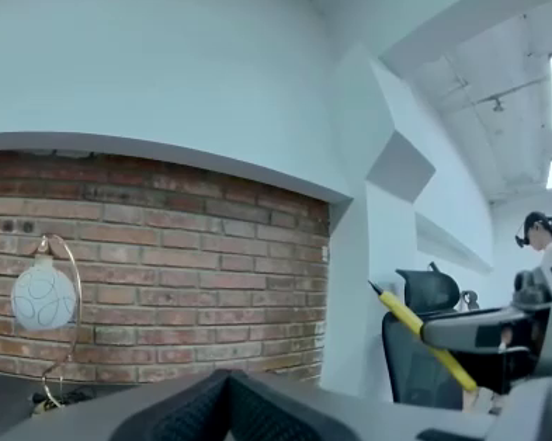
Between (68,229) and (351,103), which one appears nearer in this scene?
(68,229)

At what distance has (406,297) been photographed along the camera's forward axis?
24.70 inches

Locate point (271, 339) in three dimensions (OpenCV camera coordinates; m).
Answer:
(-0.003, 0.412, 0.668)

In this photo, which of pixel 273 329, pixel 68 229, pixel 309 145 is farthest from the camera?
pixel 309 145

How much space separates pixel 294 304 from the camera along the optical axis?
0.751 m

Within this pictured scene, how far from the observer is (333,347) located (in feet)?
2.470

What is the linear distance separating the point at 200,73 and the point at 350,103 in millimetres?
631

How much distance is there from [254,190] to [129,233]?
0.441 meters

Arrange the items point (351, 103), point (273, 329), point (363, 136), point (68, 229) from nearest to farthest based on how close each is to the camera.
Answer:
point (68, 229), point (273, 329), point (363, 136), point (351, 103)

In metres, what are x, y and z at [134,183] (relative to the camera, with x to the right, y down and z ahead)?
(-0.408, -0.127, 0.544)

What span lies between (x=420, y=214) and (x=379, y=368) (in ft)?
2.769

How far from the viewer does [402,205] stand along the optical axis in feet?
3.113

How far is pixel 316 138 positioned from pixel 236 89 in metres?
0.330

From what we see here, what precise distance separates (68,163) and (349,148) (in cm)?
99.8

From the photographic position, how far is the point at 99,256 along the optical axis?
442mm

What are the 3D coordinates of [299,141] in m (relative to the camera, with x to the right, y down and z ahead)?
(0.086, -0.275, 0.749)

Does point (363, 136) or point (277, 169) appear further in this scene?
point (363, 136)

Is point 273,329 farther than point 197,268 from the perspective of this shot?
Yes

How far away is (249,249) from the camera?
700mm

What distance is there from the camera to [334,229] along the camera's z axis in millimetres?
903

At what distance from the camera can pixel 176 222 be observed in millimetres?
587

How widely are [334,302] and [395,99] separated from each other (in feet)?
2.867

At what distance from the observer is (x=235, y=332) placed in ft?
1.978
